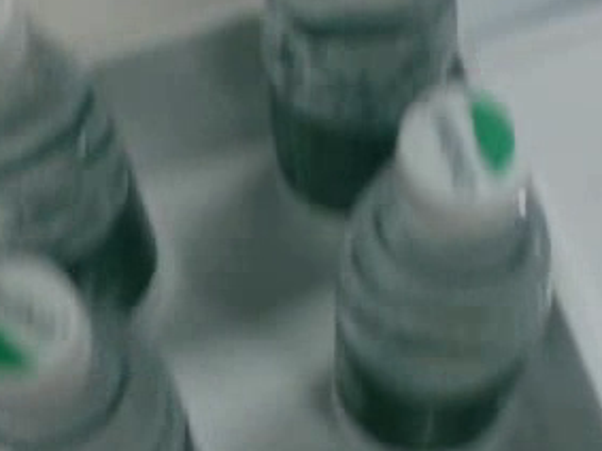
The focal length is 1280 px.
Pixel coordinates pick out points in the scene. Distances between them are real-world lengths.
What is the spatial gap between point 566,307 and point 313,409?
0.11m

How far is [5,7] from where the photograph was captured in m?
0.33

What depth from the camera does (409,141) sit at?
0.30 metres

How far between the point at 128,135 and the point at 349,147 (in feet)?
0.36

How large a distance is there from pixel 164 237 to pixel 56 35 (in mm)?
110

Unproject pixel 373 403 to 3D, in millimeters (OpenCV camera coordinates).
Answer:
(22, 54, 388)

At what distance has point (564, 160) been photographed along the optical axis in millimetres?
426

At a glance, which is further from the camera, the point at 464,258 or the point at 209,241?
the point at 209,241

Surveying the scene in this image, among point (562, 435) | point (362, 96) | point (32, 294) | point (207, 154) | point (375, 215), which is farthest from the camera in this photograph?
point (207, 154)

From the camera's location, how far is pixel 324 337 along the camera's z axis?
0.48m

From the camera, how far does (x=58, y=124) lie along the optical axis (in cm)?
36.5

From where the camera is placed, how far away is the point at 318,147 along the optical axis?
0.42m

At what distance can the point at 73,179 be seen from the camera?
1.238ft

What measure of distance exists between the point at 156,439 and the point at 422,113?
11.5 centimetres

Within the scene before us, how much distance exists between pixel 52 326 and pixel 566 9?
0.958 feet

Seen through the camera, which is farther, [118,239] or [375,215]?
[118,239]

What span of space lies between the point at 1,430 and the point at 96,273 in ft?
0.38

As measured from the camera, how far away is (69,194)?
37.9 centimetres

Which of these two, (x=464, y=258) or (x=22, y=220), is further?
(x=22, y=220)

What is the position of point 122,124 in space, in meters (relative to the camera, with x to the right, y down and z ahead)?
(-0.067, -0.038, 0.482)

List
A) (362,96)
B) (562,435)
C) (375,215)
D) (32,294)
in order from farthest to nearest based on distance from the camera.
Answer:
1. (562,435)
2. (362,96)
3. (375,215)
4. (32,294)

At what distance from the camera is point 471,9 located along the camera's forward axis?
0.49 metres

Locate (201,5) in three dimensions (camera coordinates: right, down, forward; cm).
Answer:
(-4.3, -9.3, 55.2)
